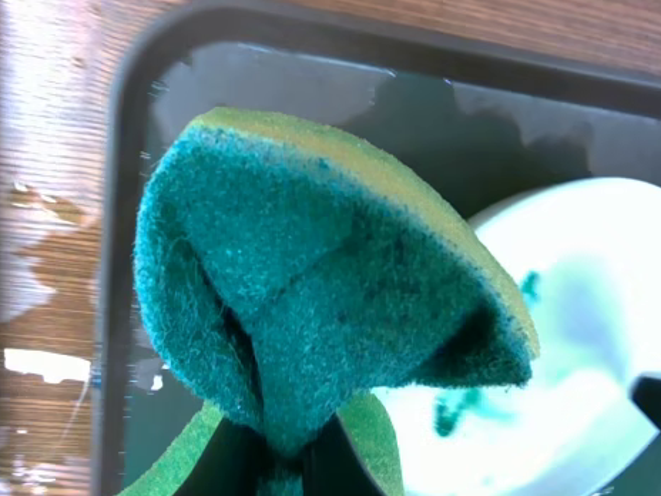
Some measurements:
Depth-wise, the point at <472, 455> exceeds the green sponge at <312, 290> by 7.5 inches.
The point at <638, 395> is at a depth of 10.2 inches.
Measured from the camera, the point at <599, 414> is 10.7 inches away.
